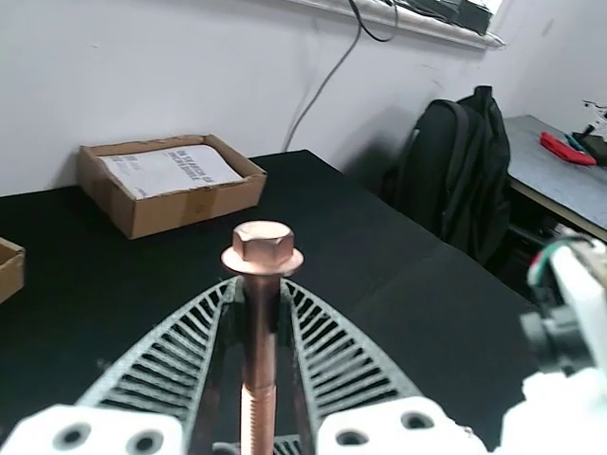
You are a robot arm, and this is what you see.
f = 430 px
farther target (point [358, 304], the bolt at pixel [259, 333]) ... point [358, 304]
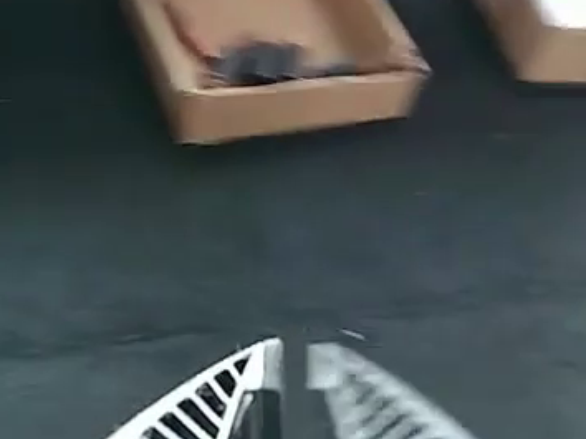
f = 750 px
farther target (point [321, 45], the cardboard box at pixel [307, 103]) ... point [321, 45]
